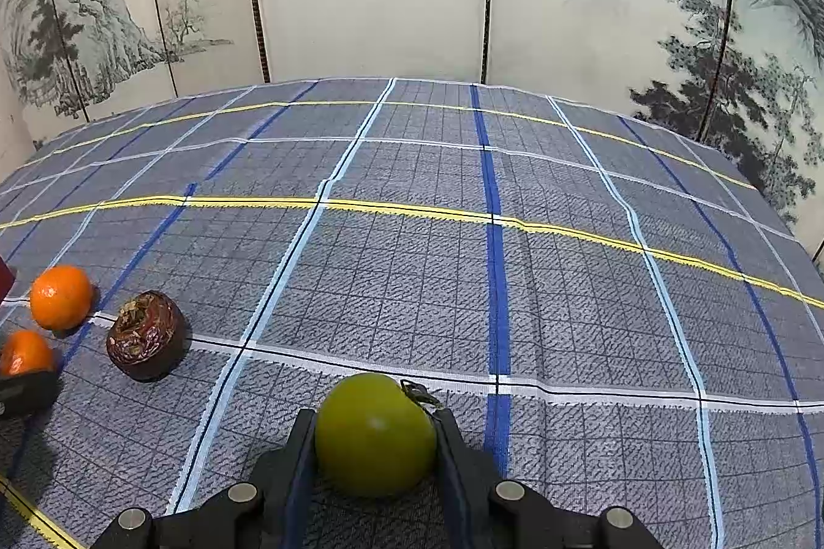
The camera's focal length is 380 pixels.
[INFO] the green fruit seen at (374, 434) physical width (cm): 3.3
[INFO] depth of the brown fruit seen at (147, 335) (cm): 13.6
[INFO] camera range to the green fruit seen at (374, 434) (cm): 9.3
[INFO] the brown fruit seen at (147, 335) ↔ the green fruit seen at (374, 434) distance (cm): 10.4
